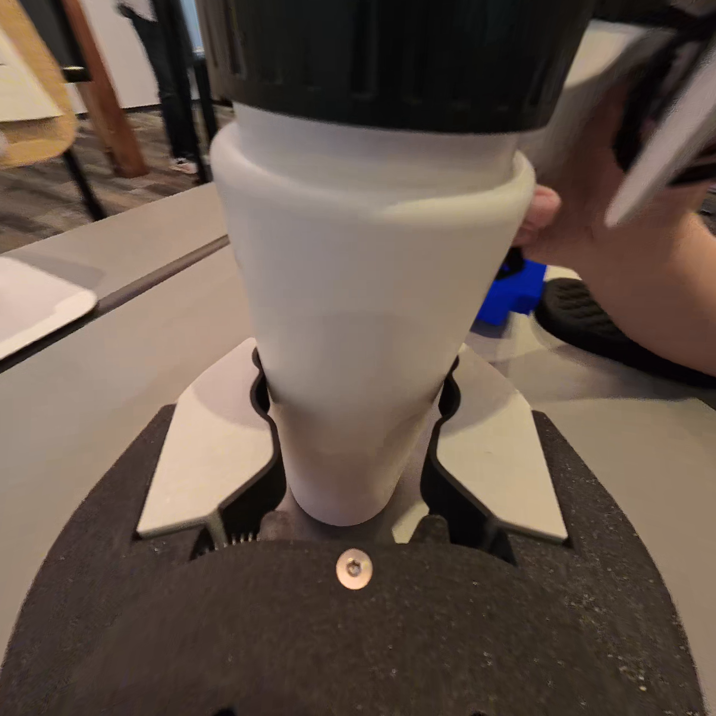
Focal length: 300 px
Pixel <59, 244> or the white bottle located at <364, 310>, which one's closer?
white bottle located at <364, 310>
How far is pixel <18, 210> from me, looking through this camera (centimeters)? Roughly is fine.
187
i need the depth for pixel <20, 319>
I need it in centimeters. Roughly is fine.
26
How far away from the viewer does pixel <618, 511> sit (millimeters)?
63
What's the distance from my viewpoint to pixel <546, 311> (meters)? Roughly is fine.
0.34
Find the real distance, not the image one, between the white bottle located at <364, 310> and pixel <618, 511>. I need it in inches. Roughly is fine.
3
